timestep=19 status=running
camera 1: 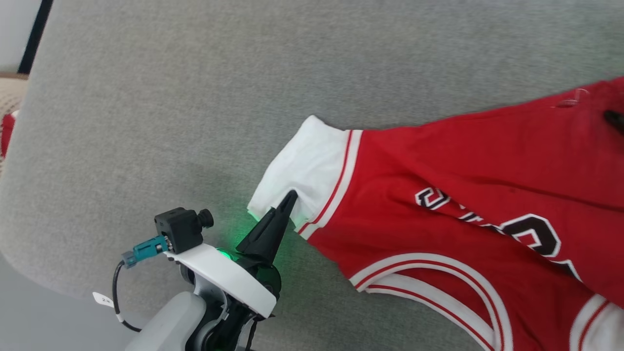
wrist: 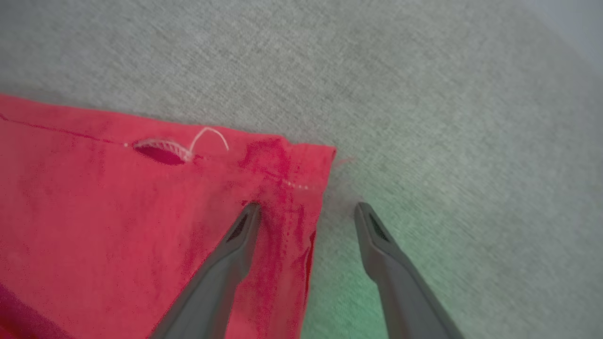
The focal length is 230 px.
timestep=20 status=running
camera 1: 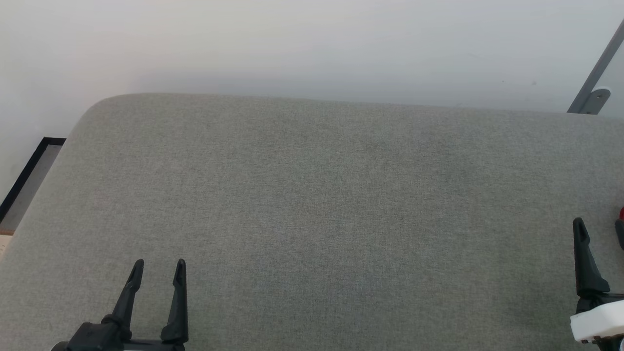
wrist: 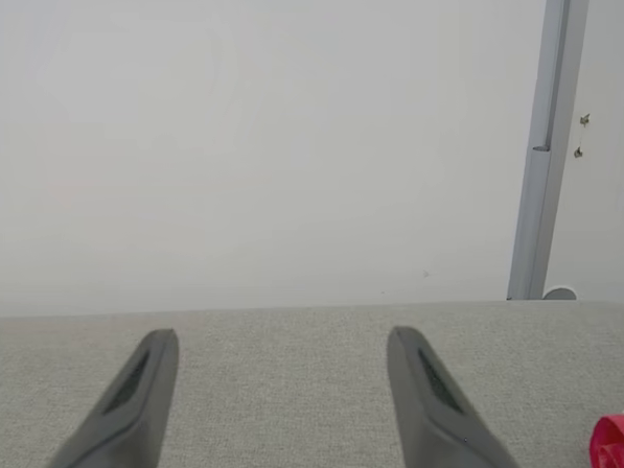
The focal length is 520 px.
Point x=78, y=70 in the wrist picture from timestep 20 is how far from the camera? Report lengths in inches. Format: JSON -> {"answer_in": 21.2}
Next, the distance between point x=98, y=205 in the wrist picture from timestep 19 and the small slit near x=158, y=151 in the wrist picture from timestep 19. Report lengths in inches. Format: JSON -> {"answer_in": 1.3}
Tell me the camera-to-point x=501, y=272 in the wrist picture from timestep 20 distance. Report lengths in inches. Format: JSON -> {"answer_in": 26.2}
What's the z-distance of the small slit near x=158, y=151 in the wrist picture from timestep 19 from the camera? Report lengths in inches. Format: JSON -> {"answer_in": 3.8}
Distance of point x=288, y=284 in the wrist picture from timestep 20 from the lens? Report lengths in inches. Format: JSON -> {"answer_in": 25.8}
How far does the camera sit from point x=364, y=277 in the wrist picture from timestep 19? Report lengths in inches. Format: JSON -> {"answer_in": 4.2}
